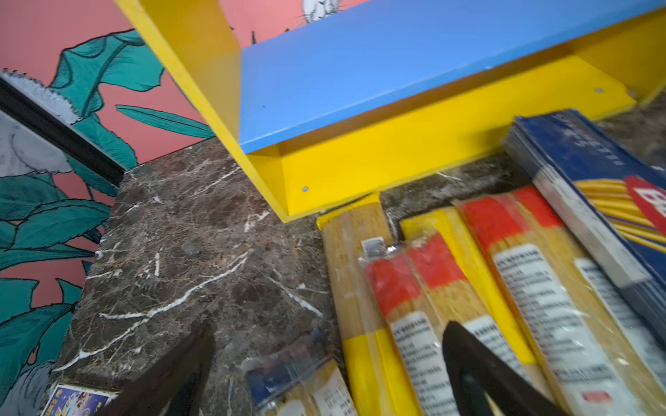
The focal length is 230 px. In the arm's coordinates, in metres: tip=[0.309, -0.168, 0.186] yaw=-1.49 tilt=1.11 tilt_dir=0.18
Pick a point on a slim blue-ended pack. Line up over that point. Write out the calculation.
Slim blue-ended pack: at (602, 189)
Going straight down, the gripper lands at: (360, 361)
Gap right in the image ~ 0.201 m
Gap up in the image ~ 0.097 m
Image right, in the arm's axes = (cos(yaw), sin(yaw)) = (cos(-1.49), sin(-1.49)) = (0.081, -0.997)
Image up, in the arm's axes = (-sin(yaw), cos(yaw)) = (0.997, 0.081)
Move = gap right * image right + gap up * image up = 0.201 * (0.081, -0.997) + 0.097 * (0.997, 0.081) = (0.113, -0.193) m
New position = tip + move = (0.309, -0.168) + (0.113, -0.193) = (0.422, -0.361) m
Distance to move = sqrt(0.113**2 + (-0.193)**2) = 0.224 m
Lined up to begin with (within 0.02 m)? 0.224 >= 0.02, so no
